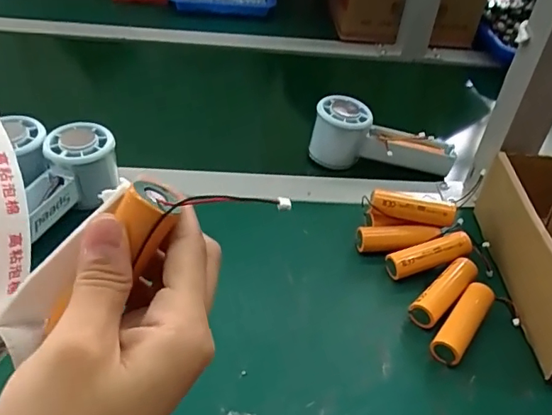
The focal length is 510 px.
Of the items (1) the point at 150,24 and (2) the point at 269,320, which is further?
(1) the point at 150,24

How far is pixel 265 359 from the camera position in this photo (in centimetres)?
35.8

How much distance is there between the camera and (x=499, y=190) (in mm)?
437

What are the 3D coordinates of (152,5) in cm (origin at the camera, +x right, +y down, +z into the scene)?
(-20.1, -33.0, 83.2)

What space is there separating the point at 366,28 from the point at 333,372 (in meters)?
0.577

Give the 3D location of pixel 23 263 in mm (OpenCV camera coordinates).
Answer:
(-106, 24, 214)

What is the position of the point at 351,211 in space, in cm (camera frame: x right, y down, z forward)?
(7.2, 0.4, 48.2)

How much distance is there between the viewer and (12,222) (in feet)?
0.680

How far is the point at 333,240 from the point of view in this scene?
0.458m

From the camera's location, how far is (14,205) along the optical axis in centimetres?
20.8

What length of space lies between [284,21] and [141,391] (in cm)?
78.3

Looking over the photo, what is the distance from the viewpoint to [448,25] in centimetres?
76.7

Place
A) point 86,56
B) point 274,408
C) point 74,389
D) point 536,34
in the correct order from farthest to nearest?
1. point 86,56
2. point 536,34
3. point 274,408
4. point 74,389

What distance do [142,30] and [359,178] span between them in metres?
0.447

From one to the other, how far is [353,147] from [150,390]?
0.406 meters

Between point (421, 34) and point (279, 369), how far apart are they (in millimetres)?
563

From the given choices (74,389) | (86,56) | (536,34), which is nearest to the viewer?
(74,389)

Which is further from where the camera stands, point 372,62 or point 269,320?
point 372,62

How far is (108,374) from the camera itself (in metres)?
0.154

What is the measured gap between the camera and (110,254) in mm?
179

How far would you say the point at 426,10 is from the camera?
708 mm

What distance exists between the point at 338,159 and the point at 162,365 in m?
0.404

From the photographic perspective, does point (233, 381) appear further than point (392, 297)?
No
